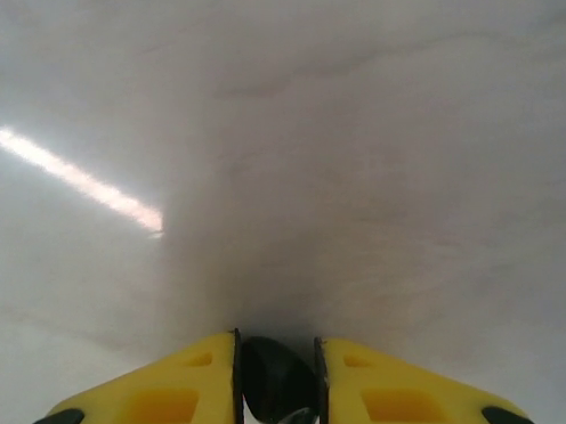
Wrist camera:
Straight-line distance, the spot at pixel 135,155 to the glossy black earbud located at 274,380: 5.0 centimetres.
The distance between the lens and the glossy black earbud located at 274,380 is 8.7 centimetres.
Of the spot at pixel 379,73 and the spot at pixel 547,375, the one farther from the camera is the spot at pixel 547,375.
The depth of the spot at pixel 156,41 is 7.3 centimetres.
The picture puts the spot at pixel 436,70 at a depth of 7.4 centimetres.
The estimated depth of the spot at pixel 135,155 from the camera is 8.0 centimetres.
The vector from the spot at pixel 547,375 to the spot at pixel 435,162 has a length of 5.5 centimetres.
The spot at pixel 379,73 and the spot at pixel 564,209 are 4.3 centimetres apart.
